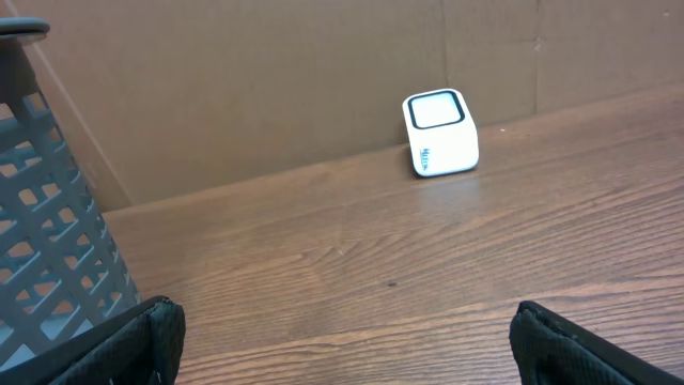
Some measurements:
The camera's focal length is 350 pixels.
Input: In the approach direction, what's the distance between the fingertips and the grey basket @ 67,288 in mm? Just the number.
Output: 98
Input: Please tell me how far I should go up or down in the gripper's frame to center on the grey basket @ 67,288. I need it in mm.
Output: 78 down
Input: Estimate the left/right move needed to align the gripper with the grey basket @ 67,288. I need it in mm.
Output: 174 left
